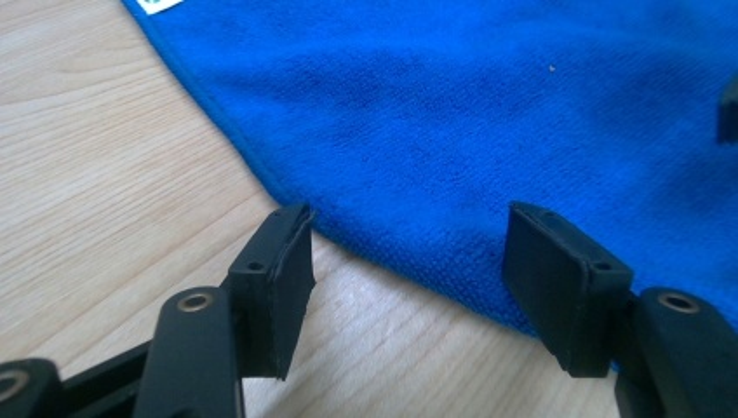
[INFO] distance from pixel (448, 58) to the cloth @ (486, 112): 31 millimeters
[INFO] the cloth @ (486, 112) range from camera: 142 millimeters
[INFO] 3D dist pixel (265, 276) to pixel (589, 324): 60 millimeters
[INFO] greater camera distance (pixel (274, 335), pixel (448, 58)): pixel (448, 58)
